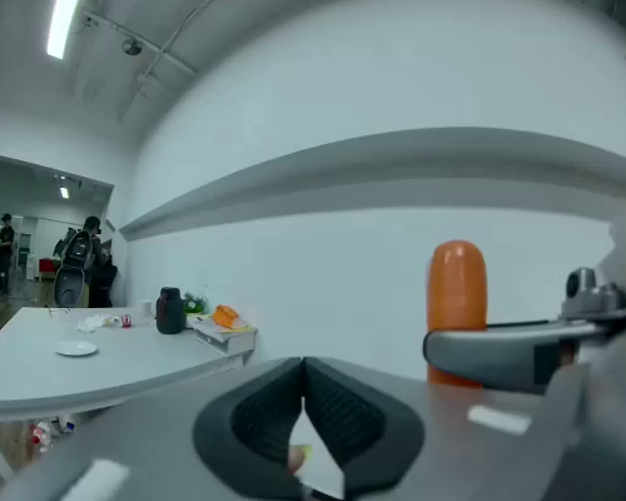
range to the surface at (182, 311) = 0.744m
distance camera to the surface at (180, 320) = 0.730m
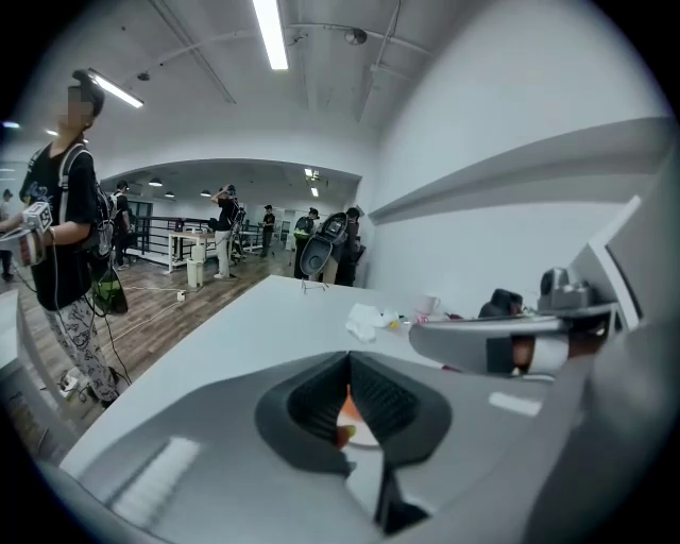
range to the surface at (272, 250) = 4.323m
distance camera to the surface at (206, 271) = 2.477m
